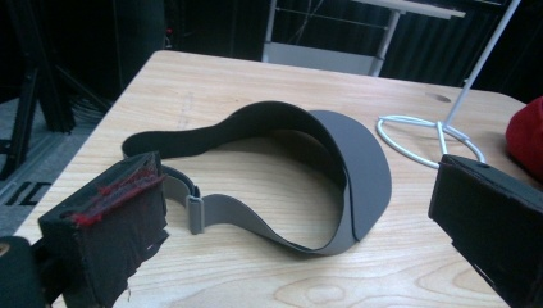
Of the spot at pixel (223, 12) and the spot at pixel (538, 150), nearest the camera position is the spot at pixel (538, 150).
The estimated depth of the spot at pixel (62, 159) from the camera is 112.9 centimetres.
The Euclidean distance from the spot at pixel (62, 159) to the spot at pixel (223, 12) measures 111.4 centimetres.
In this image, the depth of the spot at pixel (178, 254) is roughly 17.4 centimetres.
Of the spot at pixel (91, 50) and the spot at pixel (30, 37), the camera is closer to the spot at pixel (30, 37).
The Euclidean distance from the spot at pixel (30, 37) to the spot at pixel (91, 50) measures 23.4 centimetres.
